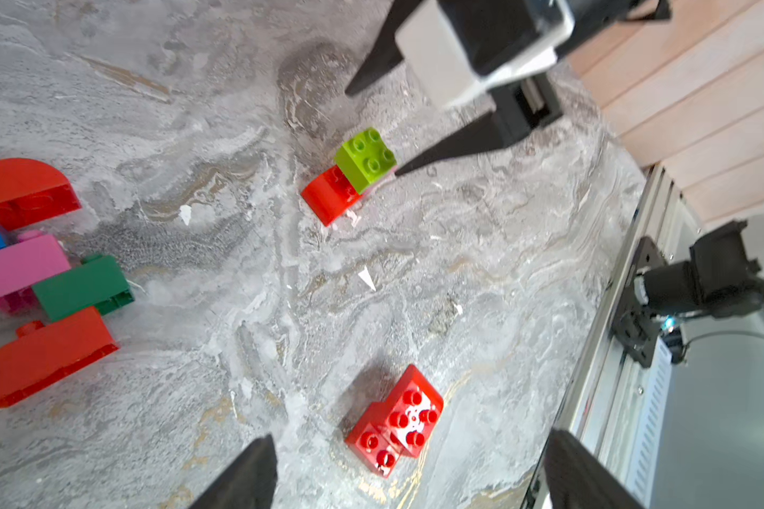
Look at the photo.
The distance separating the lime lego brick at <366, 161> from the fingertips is 7.4 inches.
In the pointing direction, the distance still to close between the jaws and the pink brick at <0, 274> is 2.9 inches.
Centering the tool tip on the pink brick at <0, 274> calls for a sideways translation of 7.2 inches left.
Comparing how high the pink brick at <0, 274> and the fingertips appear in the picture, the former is higher.
